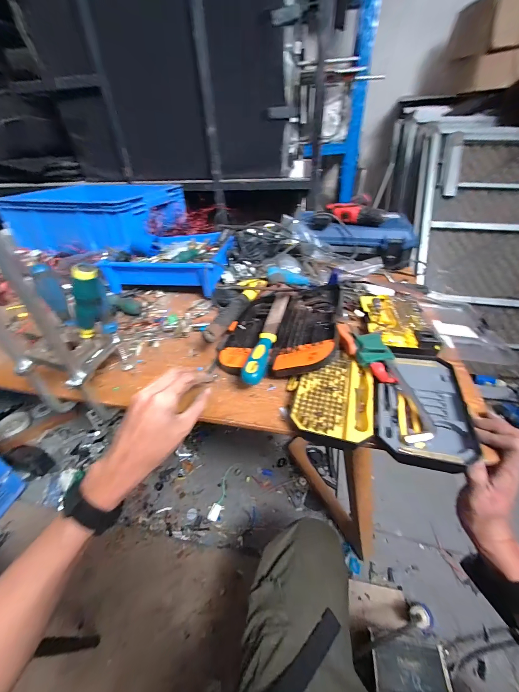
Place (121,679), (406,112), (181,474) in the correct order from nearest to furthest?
1. (121,679)
2. (181,474)
3. (406,112)

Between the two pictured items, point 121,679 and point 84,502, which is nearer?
point 84,502

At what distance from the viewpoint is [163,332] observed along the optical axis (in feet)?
1.84

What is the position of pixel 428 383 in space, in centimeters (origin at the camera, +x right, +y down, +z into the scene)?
(24.6, 5.5, 39.7)

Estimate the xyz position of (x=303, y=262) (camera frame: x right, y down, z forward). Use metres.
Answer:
(0.102, -0.191, 0.624)

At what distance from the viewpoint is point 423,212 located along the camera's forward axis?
1.40m

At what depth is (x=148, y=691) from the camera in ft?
2.02

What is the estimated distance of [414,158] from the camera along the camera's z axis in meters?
1.52

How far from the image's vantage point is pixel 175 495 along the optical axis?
100.4 cm

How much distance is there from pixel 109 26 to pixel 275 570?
156.5cm

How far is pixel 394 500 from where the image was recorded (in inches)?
35.94

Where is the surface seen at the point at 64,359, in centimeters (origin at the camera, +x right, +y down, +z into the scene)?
(-26.3, 1.8, 36.6)

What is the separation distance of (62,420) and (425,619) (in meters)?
1.46

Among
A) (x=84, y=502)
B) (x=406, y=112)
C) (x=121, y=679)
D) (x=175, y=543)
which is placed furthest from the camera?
(x=406, y=112)

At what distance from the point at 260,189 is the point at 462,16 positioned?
5.594ft

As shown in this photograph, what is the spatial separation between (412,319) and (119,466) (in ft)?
1.70

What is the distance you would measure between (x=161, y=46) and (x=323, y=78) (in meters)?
0.56

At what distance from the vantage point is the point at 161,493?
1.02 meters

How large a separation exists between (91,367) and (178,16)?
1.20m

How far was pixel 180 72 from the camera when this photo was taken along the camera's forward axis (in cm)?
97.5

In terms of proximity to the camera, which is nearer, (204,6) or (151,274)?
(151,274)

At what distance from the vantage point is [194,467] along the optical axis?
3.573 feet
